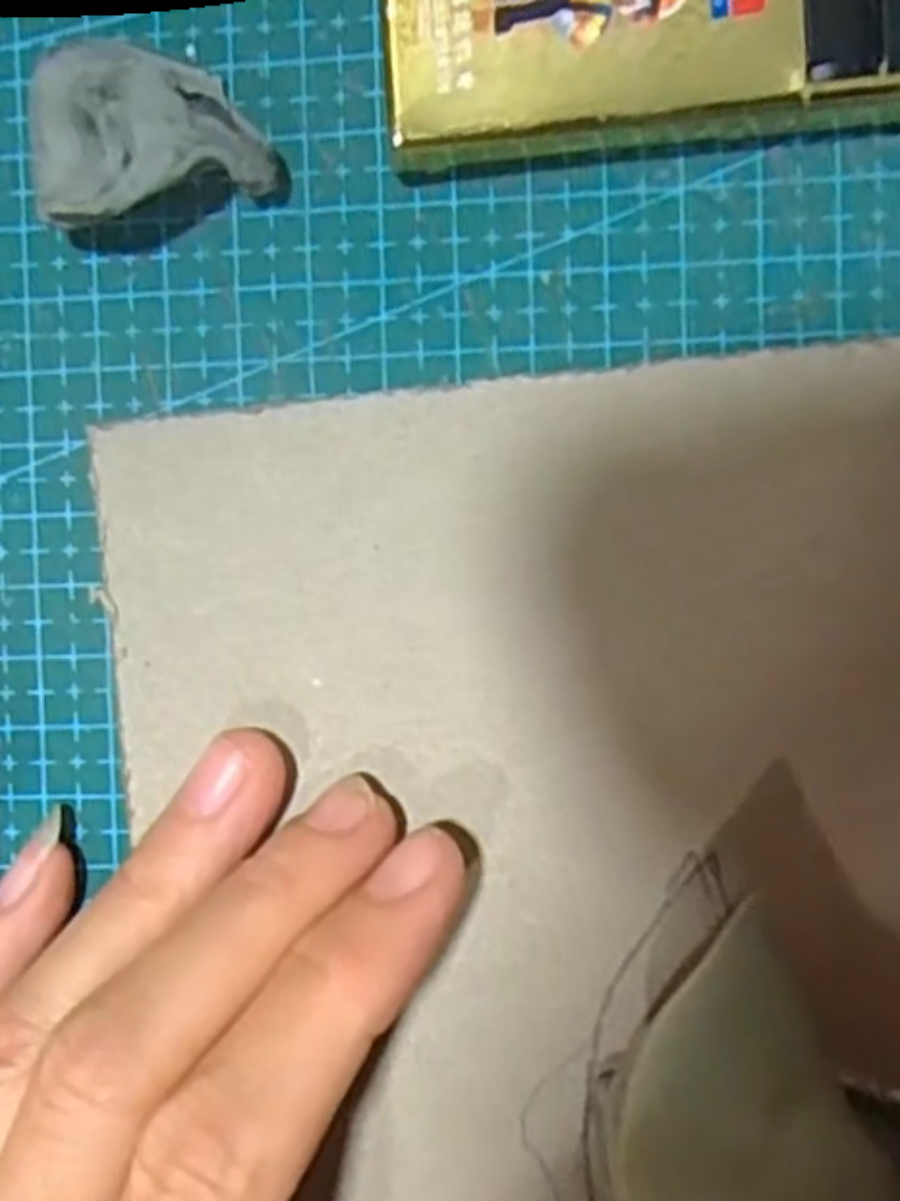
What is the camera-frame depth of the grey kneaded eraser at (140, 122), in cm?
14.8
